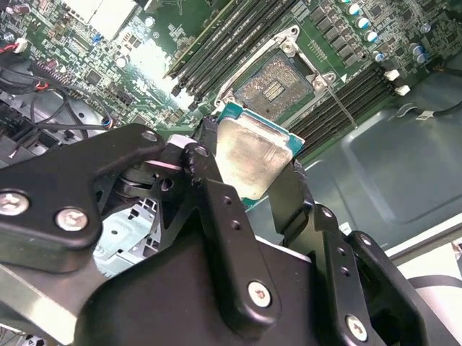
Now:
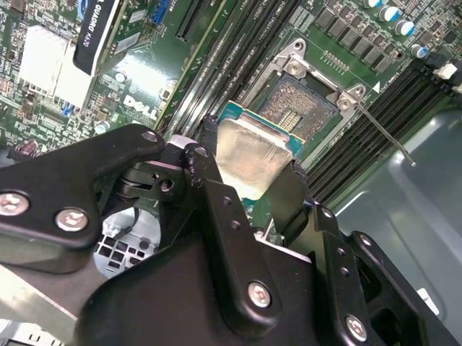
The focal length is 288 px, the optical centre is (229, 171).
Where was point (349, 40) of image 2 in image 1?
[331, 35]
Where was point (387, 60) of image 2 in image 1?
[354, 58]
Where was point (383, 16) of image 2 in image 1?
[357, 23]
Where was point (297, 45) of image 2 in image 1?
[293, 30]
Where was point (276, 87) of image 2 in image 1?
[271, 60]
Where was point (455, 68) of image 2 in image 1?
[398, 74]
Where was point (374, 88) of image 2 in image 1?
[342, 78]
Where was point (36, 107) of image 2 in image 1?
[67, 30]
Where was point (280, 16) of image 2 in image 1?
[285, 5]
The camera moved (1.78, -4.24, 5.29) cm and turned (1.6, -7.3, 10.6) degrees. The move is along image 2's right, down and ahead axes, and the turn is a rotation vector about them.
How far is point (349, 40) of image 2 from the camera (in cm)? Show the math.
In image 1: (331, 35)
Lens distortion: small
Corrected for the turn = (331, 35) rotated by (-1.6, 7.3, -10.6) degrees = (345, 18)
Parallax in y = 18 - 40 = -22 px
Pixels from centre = 18 - 171 = -153 px
Depth = (focal length * move down - pixels from centre * move ahead) / parallax = (288 * (-4.24) - (-153) * 5.29) / (-22) = (-1221.12 - (-809.37)) / (-22) = -411.75 / (-22) = 18.7 cm
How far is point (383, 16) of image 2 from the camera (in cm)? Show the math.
In image 1: (357, 23)
Lens distortion: small
Corrected for the turn = (357, 23) rotated by (-1.6, 7.3, -10.6) degrees = (370, -1)
Parallax in y = -1 - 16 = -17 px
Pixels from centre = -1 - 171 = -172 px
Depth = (focal length * move down - pixels from centre * move ahead) / parallax = (288 * (-4.24) - (-172) * 5.29) / (-17) = (-1221.12 - (-909.88)) / (-17) = -311.24 / (-17) = 18.3 cm
